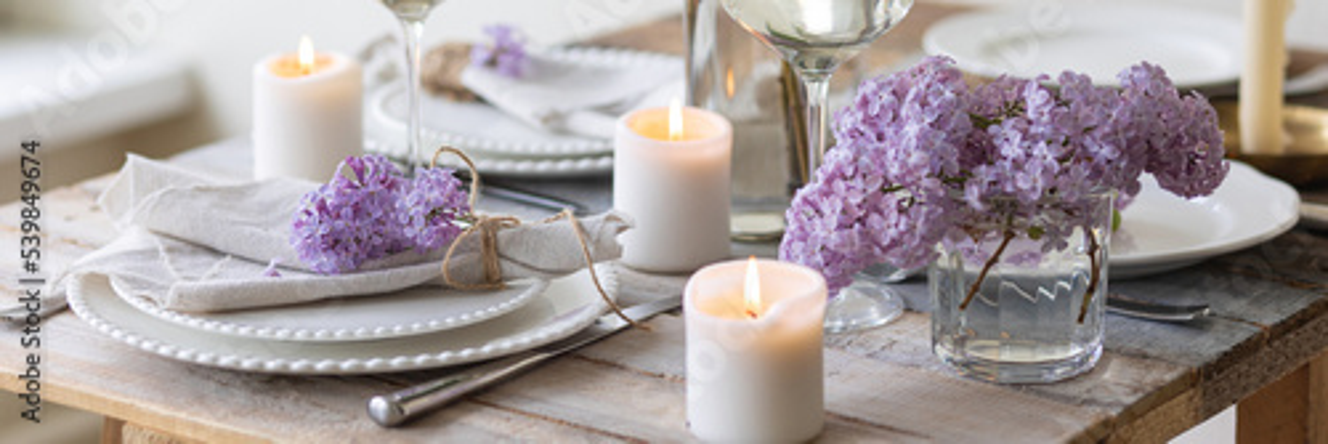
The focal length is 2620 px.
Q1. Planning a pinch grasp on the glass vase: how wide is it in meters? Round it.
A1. About 0.1 m, judging by the image.

